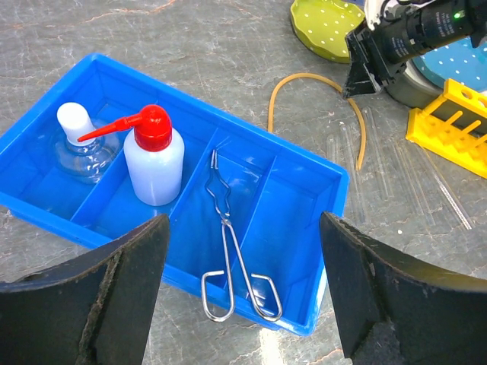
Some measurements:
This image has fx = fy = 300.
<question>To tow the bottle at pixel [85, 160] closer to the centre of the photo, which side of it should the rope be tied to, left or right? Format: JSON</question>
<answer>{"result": "right"}</answer>
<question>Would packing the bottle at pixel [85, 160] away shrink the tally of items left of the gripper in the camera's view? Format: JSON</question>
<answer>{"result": "yes"}</answer>
